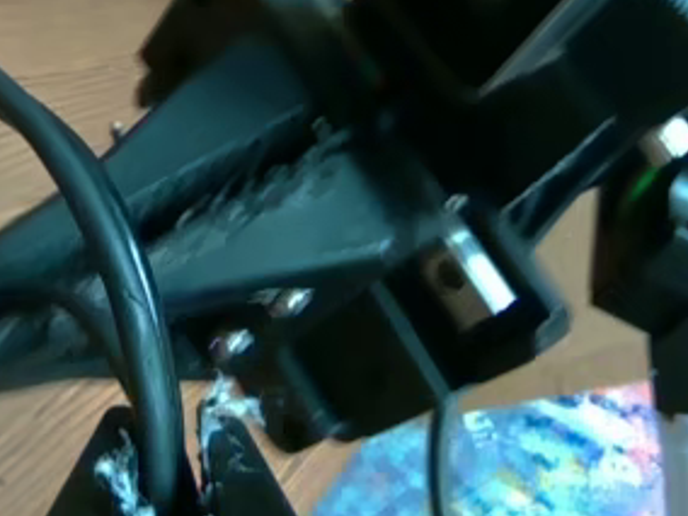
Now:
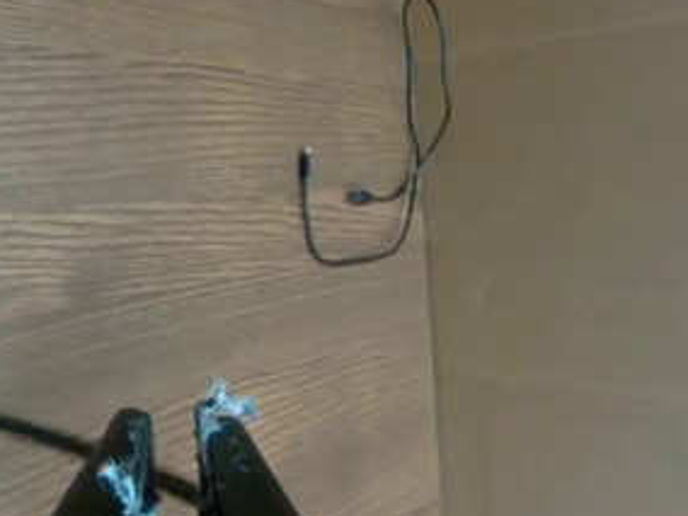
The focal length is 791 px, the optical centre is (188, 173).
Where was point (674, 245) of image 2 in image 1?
hidden
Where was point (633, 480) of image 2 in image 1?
hidden
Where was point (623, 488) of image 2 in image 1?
hidden
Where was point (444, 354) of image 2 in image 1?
hidden
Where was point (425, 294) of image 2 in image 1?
hidden
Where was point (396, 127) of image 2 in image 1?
hidden
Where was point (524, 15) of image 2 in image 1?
out of view
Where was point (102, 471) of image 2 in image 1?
on the gripper
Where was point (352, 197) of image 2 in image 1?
hidden
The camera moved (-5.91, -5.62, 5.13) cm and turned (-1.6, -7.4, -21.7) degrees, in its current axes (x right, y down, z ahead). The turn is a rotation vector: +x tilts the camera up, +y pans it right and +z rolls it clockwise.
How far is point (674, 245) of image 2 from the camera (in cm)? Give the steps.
In image 1: hidden, so can't triangulate
Estimated depth ≈ 77.7 cm
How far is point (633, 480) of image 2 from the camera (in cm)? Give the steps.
In image 1: hidden, so can't triangulate
Estimated depth ≈ 80.9 cm
